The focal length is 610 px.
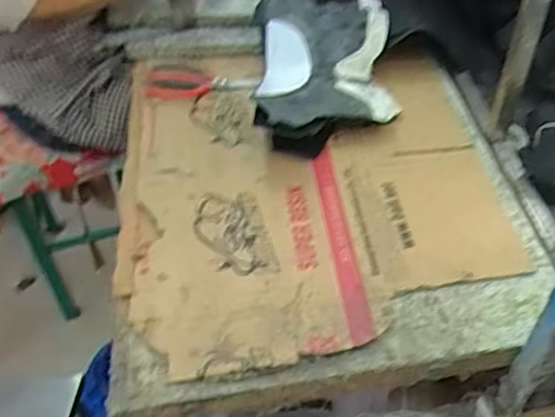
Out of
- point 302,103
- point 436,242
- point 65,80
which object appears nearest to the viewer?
point 436,242

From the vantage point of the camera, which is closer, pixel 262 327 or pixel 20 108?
pixel 262 327

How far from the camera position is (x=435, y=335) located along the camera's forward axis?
0.653 meters

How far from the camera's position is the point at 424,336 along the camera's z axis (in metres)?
0.653

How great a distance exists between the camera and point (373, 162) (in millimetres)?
851

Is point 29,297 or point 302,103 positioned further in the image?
point 29,297

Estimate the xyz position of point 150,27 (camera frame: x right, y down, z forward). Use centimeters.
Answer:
(-20.7, -30.2, 108.8)

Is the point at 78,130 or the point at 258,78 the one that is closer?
the point at 258,78

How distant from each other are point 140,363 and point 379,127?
0.466 metres

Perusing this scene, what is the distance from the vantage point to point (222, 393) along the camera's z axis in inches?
24.58

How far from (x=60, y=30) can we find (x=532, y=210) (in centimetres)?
81.1

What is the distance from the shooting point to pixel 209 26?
3.515 feet

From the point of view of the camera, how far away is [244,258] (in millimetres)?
740

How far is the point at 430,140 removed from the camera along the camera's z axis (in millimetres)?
881

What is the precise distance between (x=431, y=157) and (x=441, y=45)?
0.227m

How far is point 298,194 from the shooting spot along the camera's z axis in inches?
32.10

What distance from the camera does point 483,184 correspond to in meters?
0.818

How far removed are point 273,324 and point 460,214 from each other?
29.1cm

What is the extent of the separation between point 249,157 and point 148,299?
0.264m

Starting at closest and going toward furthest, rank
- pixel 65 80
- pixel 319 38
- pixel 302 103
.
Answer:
pixel 302 103
pixel 319 38
pixel 65 80

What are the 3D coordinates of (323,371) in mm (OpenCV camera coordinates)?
(48, 169, 627)

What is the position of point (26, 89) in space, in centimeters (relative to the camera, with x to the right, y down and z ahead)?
(-41.7, -20.0, 112.4)

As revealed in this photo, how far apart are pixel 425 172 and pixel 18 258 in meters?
1.138
